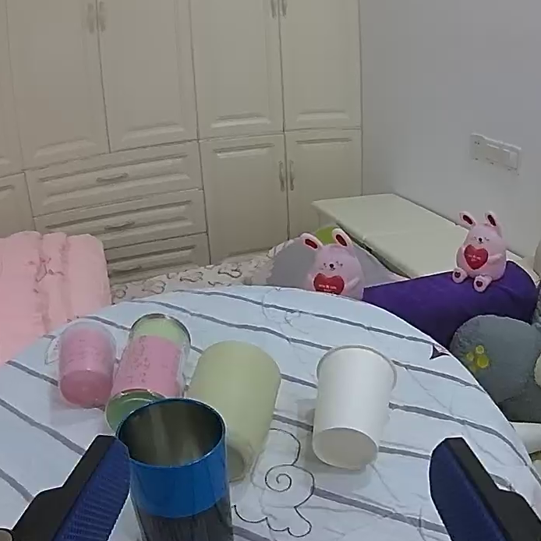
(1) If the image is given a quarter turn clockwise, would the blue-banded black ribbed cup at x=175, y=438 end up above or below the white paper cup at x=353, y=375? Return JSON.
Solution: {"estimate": "above"}
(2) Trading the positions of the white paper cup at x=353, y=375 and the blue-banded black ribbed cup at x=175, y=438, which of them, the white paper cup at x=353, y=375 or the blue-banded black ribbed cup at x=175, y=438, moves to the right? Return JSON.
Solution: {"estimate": "the blue-banded black ribbed cup"}
